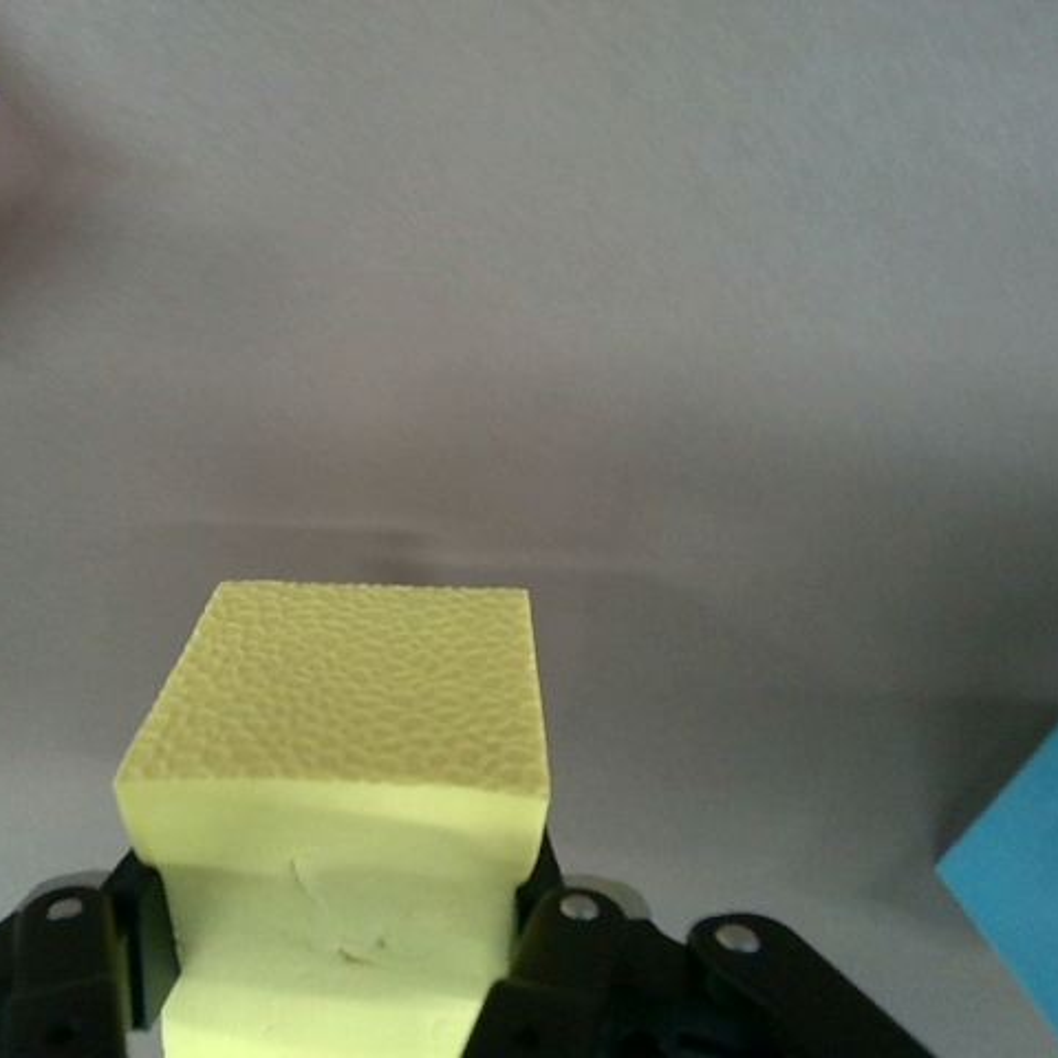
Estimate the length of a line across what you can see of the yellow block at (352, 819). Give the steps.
Actual span ≈ 5.9 cm
Edge pixels: (124, 819), (543, 819)
Span in pixels = 543 - 124 = 419 px
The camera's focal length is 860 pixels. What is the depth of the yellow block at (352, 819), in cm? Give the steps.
Distance = focal length * actual span / span in pixels = 860 * 5.9 / 419 = 12.1 cm
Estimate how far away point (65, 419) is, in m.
0.210
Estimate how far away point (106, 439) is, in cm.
21.1
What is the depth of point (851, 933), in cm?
25.1
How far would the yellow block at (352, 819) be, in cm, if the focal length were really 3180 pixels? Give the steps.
Distance = focal length * actual span / span in pixels = 3180 * 5.9 / 419 = 44.8 cm
